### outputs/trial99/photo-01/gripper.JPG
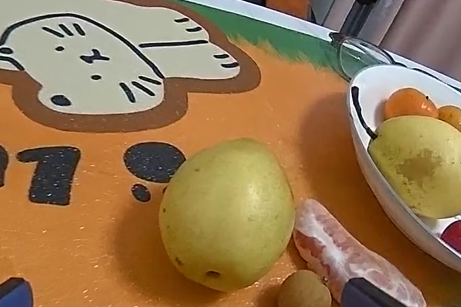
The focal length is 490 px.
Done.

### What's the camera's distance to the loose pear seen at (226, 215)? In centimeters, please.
19.9 centimetres

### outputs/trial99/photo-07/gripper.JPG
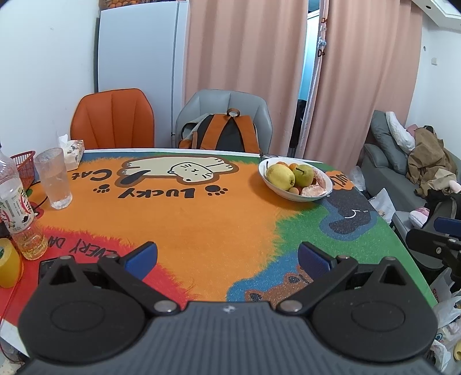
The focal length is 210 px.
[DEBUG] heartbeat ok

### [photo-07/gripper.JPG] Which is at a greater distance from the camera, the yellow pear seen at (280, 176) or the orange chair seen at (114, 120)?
the orange chair

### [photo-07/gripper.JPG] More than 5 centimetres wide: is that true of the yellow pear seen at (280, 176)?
yes

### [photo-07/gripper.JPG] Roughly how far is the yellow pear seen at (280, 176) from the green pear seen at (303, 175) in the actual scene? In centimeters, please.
6.0 centimetres

